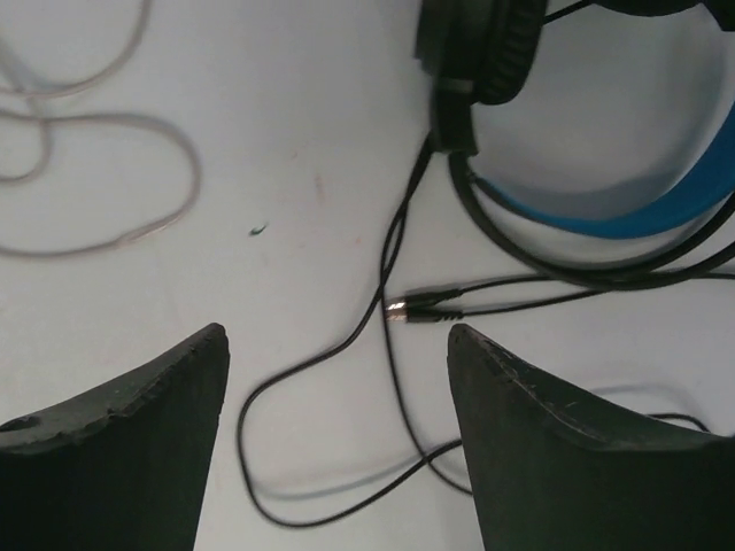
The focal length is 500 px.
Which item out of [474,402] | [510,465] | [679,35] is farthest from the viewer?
[679,35]

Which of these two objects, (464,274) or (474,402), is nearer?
(474,402)

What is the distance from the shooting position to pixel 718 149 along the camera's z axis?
10.58 inches

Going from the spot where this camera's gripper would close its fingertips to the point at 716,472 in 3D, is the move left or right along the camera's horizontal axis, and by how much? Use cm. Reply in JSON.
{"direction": "right", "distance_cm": 4.2}

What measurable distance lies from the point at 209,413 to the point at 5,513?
0.253 feet

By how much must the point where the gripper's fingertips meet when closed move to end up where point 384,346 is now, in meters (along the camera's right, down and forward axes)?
(0.019, 0.025, 0.158)

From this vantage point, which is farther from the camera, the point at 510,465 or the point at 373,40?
the point at 373,40

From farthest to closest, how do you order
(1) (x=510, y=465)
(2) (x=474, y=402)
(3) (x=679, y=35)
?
(3) (x=679, y=35)
(2) (x=474, y=402)
(1) (x=510, y=465)

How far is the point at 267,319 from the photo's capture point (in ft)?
1.013

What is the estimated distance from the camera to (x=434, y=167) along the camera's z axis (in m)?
0.301

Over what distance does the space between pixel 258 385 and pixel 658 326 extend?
24.4 cm

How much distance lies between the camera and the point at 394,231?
0.304m

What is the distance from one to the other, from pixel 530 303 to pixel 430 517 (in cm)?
14.7

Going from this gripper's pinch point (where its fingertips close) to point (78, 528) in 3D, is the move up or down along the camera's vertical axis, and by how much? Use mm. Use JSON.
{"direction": "down", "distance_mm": 17}

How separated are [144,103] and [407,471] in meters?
0.286

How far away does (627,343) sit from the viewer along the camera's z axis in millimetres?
301

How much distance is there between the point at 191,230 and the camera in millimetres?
308

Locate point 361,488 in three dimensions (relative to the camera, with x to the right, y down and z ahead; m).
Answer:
(-0.005, 0.134, 0.311)

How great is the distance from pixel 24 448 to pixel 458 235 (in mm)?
265

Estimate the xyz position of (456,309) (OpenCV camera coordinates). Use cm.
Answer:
(5.3, 2.0, 30.3)

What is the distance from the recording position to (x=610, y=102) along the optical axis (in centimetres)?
29.5

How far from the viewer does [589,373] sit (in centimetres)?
30.3

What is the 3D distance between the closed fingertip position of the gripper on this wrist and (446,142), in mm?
139

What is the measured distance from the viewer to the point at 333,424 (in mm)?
310

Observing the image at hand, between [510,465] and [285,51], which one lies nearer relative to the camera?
[510,465]

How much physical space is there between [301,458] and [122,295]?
0.513 ft

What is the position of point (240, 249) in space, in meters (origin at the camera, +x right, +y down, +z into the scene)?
(-0.080, -0.016, 0.308)
